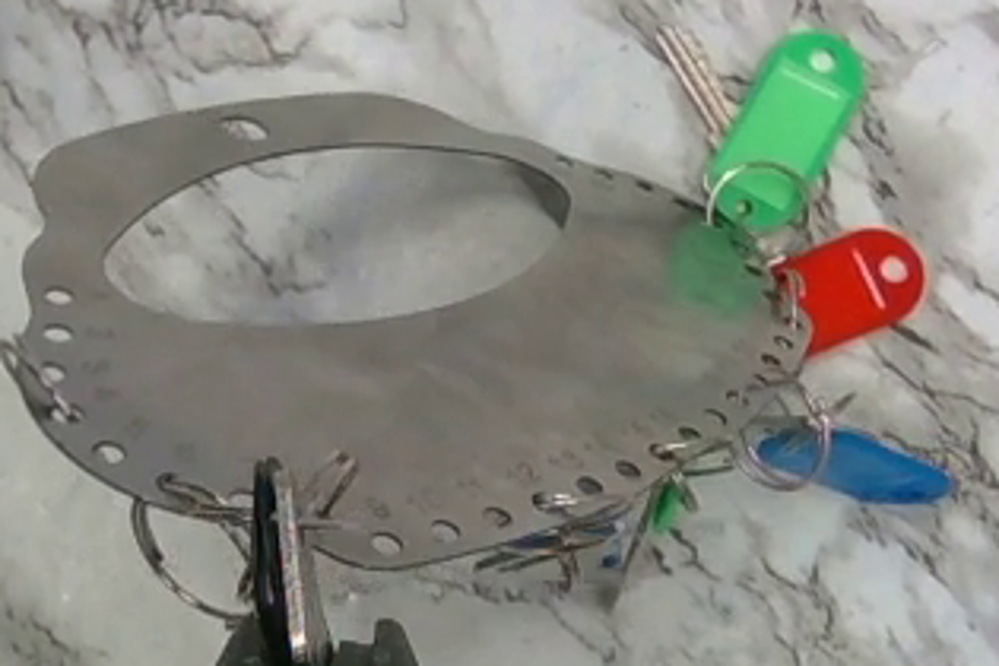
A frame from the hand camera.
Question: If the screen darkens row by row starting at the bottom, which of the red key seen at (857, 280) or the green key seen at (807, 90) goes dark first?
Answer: the red key

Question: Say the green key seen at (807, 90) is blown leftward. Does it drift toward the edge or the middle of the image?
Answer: the middle

